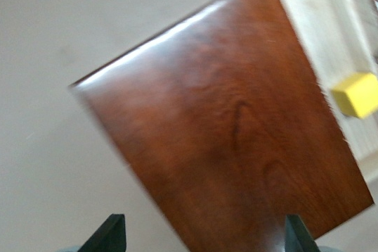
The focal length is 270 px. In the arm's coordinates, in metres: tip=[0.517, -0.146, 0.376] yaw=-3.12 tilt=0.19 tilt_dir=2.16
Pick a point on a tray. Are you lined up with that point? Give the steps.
Tray: pixel (345, 35)
Going straight down, the gripper lands at: (197, 139)
Offset right in the picture ≈ 0.230 m
Offset up in the picture ≈ 0.126 m
Picture right, in the arm's axes = (cos(yaw), sin(yaw)) = (cos(-3.12), sin(-3.12)) = (-1.000, -0.022)
Picture up, in the arm's axes = (-sin(yaw), cos(yaw)) = (0.022, -1.000)
Move = offset right × picture right + offset up × picture up = 0.230 × (-1.000, -0.022) + 0.126 × (0.022, -1.000) = (-0.227, -0.131) m
Target = tip + move = (0.517, -0.146) + (-0.227, -0.131) = (0.290, -0.277) m
Distance to move = √((-0.227)² + (-0.131)²) = 0.262 m
Lined up (within 0.02 m)? 0.262 ≥ 0.02, so no
